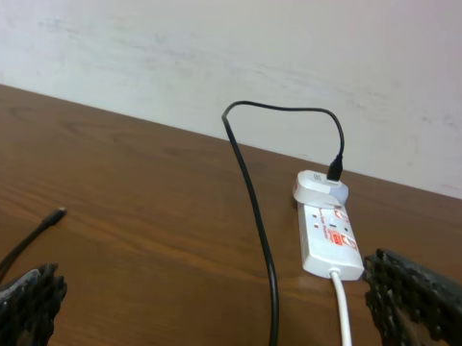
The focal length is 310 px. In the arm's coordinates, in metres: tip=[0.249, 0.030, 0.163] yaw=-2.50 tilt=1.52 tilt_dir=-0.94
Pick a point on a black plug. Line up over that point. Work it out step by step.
Black plug: pixel (336, 173)
Going straight down, the gripper lands: below the image
Offset right in the image ≈ 0.205 m
Offset up in the image ≈ 0.316 m
Image right, in the arm's axes = (cos(yaw), sin(yaw)) = (cos(-2.50), sin(-2.50)) = (-0.801, -0.598)
Image up, in the arm's axes = (-sin(yaw), cos(yaw)) = (0.598, -0.801)
Move = offset right × image right + offset up × image up = 0.205 × (-0.801, -0.598) + 0.316 × (0.598, -0.801) = (0.025, -0.376) m
Target = tip + move = (0.249, 0.030) + (0.025, -0.376) = (0.274, -0.346) m
Length of the move = √(0.025² + (-0.376)²) = 0.377 m
Lined up before the move (within 0.02 m)? 0.377 ≥ 0.02, so no
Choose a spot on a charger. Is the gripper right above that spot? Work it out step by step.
Charger: pixel (257, 217)
Going straight down, the gripper lands: below the image
Offset right in the image ≈ 0.102 m
Offset up in the image ≈ 0.273 m
Image right, in the arm's axes = (cos(yaw), sin(yaw)) = (cos(-2.50), sin(-2.50)) = (-0.801, -0.598)
Image up, in the arm's axes = (-sin(yaw), cos(yaw)) = (0.598, -0.801)
Move = offset right × image right + offset up × image up = 0.102 × (-0.801, -0.598) + 0.273 × (0.598, -0.801) = (0.082, -0.280) m
Target = tip + move = (0.249, 0.030) + (0.082, -0.280) = (0.331, -0.250) m
Length of the move = √(0.082² + (-0.280)²) = 0.292 m
Lined up (within 0.02 m)? 0.292 ≥ 0.02, so no
